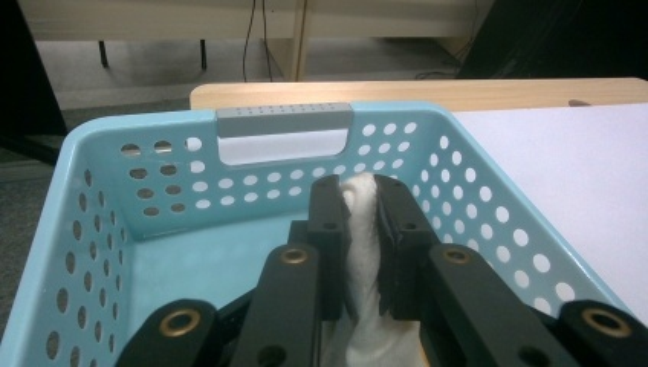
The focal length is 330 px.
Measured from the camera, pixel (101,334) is 14 centimeters away.
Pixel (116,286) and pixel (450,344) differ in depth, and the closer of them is pixel (450,344).
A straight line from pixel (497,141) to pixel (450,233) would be 19 centimeters long.
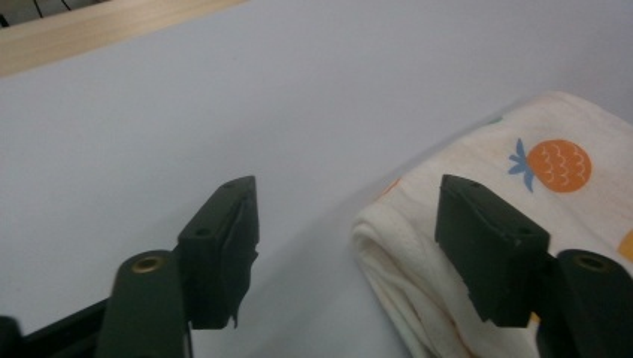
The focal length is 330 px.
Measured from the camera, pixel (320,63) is 20 centimeters away.
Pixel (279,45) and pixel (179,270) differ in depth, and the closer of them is pixel (179,270).
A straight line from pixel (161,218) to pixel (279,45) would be 13 centimeters long.
